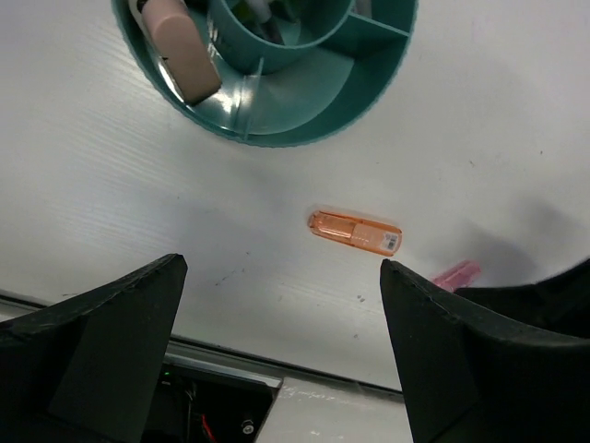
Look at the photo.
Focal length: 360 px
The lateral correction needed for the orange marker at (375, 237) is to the right.
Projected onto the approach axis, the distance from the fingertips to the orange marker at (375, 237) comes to 10.9 centimeters.
